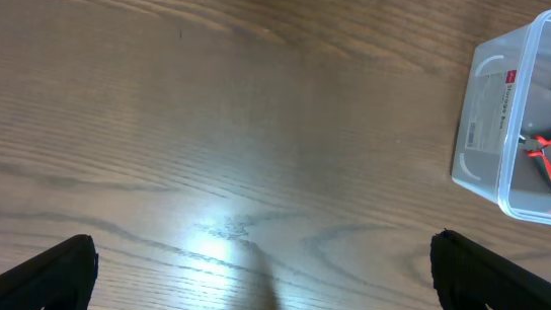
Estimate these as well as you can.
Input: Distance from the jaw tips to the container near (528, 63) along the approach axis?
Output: approximately 215 mm
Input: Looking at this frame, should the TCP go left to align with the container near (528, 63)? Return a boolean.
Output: false
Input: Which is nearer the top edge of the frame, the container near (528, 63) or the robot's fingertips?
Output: the container near (528, 63)
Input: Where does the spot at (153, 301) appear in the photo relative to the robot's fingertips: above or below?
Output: below
